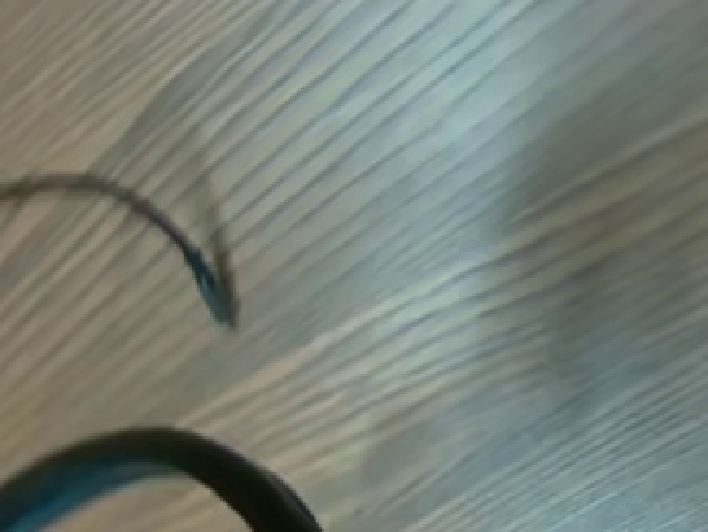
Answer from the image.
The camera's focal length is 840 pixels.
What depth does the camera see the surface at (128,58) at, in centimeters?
About 34.4 cm from the camera.

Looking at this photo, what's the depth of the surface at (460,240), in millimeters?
Estimated at 330 mm.

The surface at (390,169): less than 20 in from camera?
yes

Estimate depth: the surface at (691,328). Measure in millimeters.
I'd say 318 mm.

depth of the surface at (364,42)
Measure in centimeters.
Estimated at 32.4 cm.

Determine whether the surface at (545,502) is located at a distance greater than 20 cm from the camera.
yes

